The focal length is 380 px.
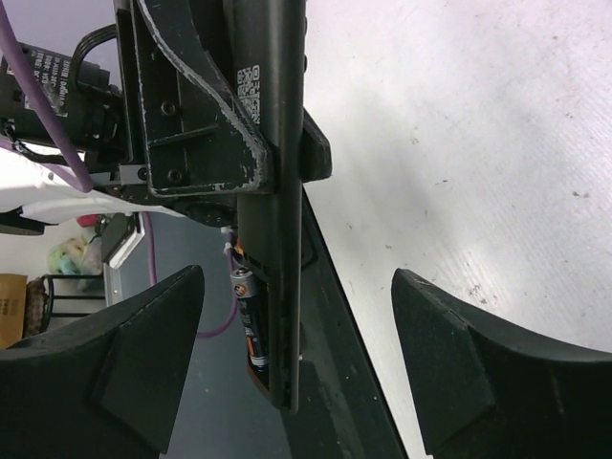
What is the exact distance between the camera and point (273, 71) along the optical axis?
11.4 centimetres

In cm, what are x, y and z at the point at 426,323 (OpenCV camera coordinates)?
(3.5, 2.7, 10.8)

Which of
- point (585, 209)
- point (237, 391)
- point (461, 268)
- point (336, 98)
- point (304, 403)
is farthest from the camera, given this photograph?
point (237, 391)

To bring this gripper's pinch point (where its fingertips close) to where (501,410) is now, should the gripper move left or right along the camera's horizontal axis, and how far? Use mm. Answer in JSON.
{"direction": "right", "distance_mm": 39}

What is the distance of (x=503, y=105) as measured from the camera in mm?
307

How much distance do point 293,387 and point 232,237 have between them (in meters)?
0.409

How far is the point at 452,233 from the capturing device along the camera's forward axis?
1.051 feet

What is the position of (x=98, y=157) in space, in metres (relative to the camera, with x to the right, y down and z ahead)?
(-0.143, -0.049, 0.260)

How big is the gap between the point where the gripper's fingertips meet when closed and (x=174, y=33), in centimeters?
10.8

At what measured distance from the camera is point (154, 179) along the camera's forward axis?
0.168 metres

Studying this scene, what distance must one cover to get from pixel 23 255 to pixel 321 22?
218.9cm

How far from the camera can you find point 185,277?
0.128 metres

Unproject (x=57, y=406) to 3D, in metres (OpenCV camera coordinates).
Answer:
(-0.040, 0.029, 0.060)

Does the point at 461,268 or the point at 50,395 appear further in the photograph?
the point at 461,268

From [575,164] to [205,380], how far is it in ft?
1.633

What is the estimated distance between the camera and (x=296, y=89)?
116 millimetres

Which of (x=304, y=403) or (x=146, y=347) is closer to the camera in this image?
(x=146, y=347)

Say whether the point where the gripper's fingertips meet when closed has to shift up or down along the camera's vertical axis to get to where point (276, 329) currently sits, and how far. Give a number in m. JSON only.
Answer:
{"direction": "down", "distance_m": 0.018}

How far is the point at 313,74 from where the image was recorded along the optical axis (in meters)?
0.475

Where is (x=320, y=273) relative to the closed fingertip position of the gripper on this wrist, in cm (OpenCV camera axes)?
(2.1, 3.2, 26.5)

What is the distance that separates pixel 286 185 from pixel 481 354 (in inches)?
2.89

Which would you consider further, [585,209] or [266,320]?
[585,209]

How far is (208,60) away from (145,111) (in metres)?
0.041

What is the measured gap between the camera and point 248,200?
140 millimetres

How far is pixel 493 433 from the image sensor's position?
72 millimetres

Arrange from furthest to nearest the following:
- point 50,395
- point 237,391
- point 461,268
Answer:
point 237,391 > point 461,268 > point 50,395

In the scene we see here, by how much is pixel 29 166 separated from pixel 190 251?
0.298m
